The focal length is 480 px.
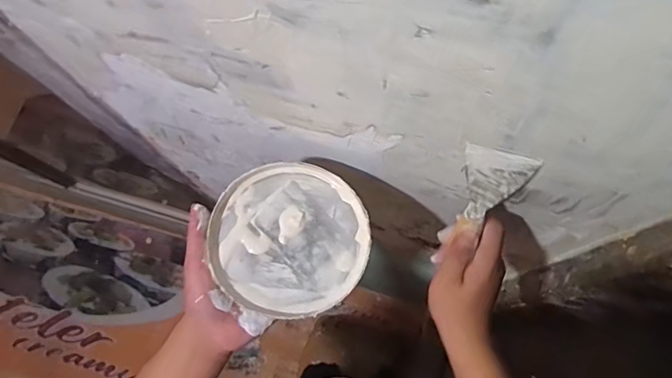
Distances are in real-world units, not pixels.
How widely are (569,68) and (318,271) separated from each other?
28.7 centimetres

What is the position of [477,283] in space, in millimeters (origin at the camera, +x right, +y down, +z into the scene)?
(136, 91, 464)

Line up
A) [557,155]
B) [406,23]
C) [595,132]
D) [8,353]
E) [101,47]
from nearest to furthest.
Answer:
[406,23] < [595,132] < [557,155] < [101,47] < [8,353]

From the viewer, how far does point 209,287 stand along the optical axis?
448 millimetres

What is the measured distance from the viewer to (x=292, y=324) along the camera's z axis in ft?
6.037

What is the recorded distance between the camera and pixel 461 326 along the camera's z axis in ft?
1.526

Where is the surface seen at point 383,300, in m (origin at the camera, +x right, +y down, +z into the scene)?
(0.181, 0.428, 1.855)

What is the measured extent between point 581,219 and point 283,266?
0.288 m

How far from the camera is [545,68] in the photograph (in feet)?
0.861

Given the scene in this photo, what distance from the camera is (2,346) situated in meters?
1.807

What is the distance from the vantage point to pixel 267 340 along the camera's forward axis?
1.823 metres

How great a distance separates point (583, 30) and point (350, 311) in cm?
173.1

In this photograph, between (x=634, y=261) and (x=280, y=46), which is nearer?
(x=280, y=46)

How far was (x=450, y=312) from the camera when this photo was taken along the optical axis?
0.471 m

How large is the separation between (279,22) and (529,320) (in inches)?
28.74

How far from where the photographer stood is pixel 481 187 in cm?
41.6

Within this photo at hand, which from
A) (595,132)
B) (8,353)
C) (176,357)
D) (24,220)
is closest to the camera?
(595,132)

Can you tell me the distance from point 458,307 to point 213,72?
311mm

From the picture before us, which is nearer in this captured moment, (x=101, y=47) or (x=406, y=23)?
(x=406, y=23)

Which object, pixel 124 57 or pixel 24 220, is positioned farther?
pixel 24 220

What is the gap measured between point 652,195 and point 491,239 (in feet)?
0.456

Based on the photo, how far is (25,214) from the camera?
1993 mm

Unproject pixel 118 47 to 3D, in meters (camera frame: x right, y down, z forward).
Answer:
(-0.180, -0.117, 0.400)
